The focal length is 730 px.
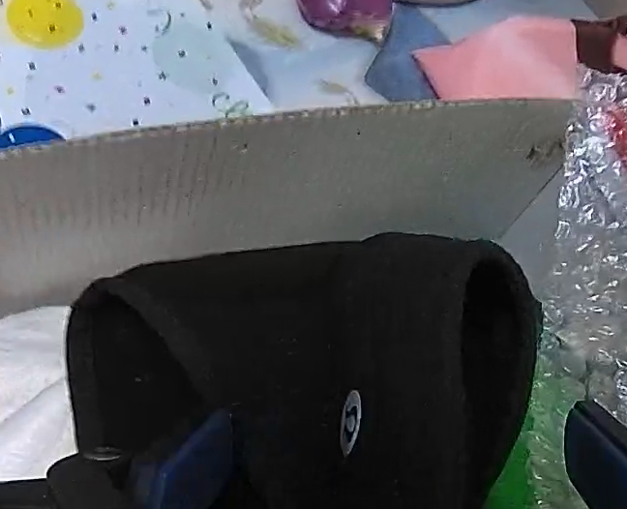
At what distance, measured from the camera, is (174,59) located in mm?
338

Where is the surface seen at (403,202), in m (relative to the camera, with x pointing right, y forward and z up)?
(0.033, 0.269, 0.019)

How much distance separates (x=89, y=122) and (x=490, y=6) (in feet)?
0.848

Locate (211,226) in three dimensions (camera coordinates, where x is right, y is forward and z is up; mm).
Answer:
(-34, 239, 9)

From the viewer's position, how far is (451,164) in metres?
0.255

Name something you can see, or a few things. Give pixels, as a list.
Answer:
- black folded sock (328, 402)

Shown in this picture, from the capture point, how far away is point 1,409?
17.8 centimetres

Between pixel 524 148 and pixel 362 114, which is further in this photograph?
pixel 524 148

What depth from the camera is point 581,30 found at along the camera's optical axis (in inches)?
14.95

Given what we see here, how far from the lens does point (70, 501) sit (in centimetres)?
8.5

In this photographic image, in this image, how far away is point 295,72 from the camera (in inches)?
13.97

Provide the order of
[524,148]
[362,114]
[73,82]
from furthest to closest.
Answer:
1. [73,82]
2. [524,148]
3. [362,114]

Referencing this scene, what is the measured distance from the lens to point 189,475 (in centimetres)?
11.1

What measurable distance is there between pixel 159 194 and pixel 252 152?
31 millimetres

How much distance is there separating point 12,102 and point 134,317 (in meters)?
0.185

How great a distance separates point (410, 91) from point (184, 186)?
190 mm

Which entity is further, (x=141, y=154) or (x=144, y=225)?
(x=144, y=225)

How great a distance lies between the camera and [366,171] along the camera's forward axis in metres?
0.243
